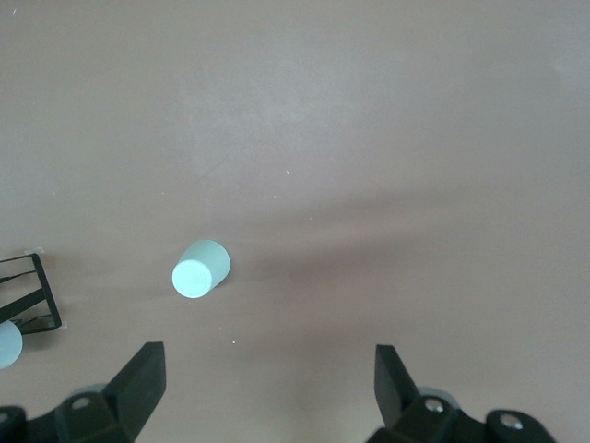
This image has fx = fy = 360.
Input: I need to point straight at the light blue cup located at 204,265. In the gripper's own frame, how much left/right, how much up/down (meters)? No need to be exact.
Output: Go 0.11 m to the left and 0.04 m down.
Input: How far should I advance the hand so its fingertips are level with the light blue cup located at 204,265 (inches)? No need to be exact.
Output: Still 13 in.
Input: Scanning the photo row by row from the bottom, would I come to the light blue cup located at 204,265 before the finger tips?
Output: No.
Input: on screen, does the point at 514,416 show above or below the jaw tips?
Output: In the photo, the point at 514,416 is below the jaw tips.
